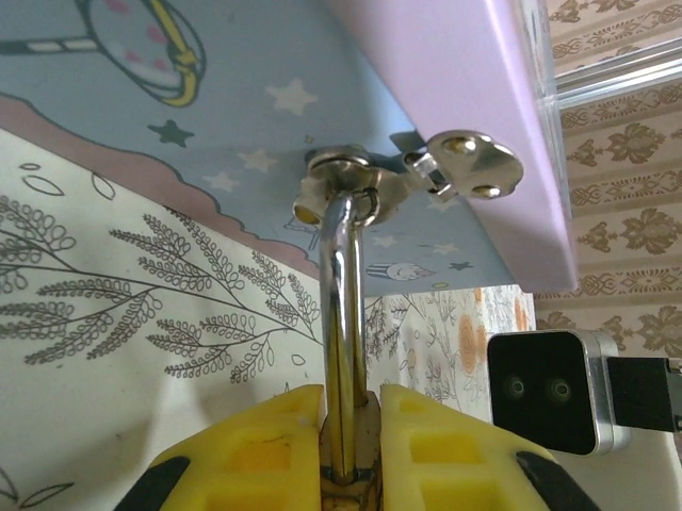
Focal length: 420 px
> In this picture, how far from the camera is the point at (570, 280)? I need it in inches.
~4.6 in
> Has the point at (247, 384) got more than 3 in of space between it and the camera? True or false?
true
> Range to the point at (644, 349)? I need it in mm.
~548 mm
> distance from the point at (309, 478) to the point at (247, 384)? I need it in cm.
~5.0 cm
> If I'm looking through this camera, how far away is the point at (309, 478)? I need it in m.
~0.059 m
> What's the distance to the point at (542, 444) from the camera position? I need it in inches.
~5.8 in
